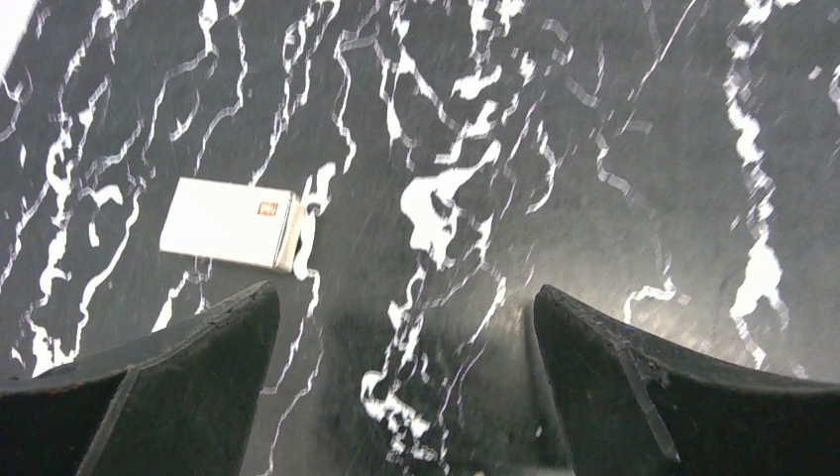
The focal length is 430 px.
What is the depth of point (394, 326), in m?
0.17
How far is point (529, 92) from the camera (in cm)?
19.0
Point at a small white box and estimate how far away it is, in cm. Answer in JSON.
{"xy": [232, 222], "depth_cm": 17.9}
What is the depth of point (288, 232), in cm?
17.9
